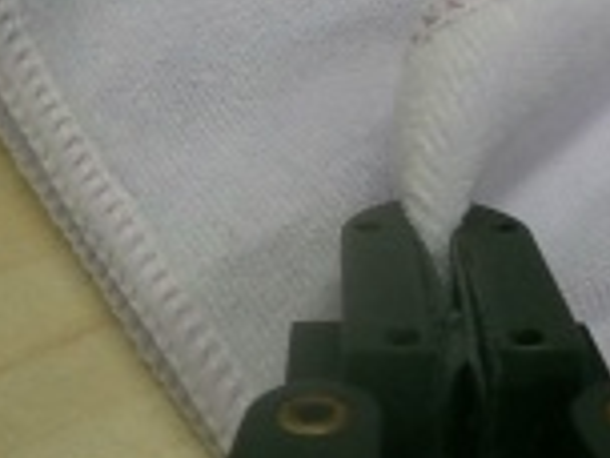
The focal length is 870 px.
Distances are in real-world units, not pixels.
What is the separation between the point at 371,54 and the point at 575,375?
74mm

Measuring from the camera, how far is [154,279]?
99 millimetres

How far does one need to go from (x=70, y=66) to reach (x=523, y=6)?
7.5cm

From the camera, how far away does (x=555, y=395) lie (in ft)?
0.250

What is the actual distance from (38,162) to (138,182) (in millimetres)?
12

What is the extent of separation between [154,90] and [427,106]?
0.039 meters

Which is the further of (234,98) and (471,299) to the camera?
(234,98)

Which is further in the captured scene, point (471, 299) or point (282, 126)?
point (282, 126)

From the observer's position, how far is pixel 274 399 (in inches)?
2.93

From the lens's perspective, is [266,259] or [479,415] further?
[266,259]

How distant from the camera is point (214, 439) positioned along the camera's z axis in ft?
0.305

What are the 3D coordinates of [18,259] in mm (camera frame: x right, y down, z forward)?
(-35, 4, 107)

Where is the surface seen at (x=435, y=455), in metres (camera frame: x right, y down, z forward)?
(0.012, 0.021, 0.080)

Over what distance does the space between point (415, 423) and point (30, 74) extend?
6.7 centimetres

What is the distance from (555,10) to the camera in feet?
0.485

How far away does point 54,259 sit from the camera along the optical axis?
99mm

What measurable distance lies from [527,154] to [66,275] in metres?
0.074

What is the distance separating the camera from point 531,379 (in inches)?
3.00

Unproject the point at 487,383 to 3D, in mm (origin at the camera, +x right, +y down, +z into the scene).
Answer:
(16, 14, 78)

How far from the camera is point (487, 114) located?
0.128 metres

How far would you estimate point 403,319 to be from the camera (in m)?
0.085
